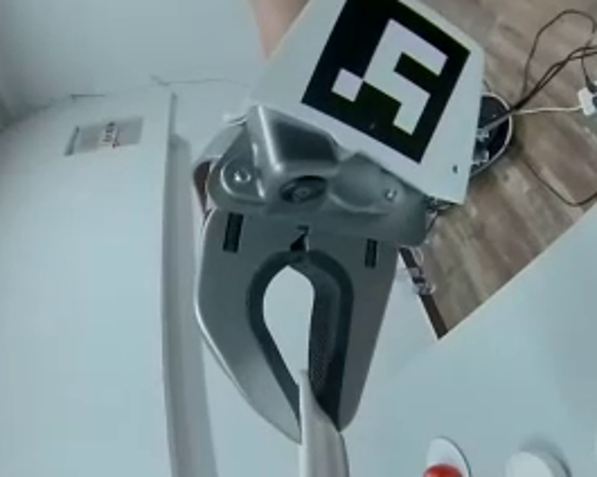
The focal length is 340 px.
the surface at (75, 462) range from camera: 998 mm
3D dist the surface at (167, 120) to the surface at (593, 102): 2641 mm
range to the surface at (535, 412): 395 mm
true distance the surface at (489, 154) to the surface at (535, 412): 1258 mm
the surface at (593, 102) observed depth: 947 mm
